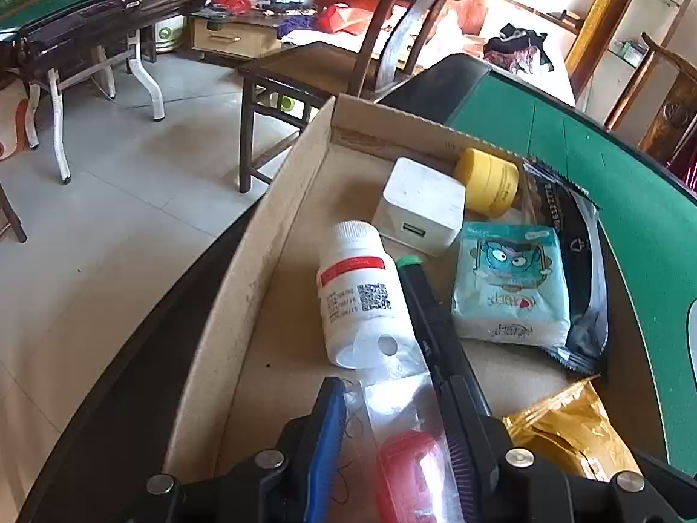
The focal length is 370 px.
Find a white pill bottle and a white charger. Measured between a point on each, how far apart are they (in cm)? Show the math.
White pill bottle: pixel (357, 292), depth ≈ 13.5 cm
White charger: pixel (420, 207), depth ≈ 18.9 cm
Difference across the image ≈ 5.1 cm
Depth difference = 18.9 − 13.5 = 5.4 cm
Straight-line distance = √(difference across the image² + depth difference²) = √(5.1² + 5.4²) = 7.4 cm
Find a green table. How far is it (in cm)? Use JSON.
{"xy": [668, 247], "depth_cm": 33.6}
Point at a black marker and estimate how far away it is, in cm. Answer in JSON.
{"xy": [435, 325], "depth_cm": 15.2}
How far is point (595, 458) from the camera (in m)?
0.11
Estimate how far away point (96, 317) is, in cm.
82.5
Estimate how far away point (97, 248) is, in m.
0.94
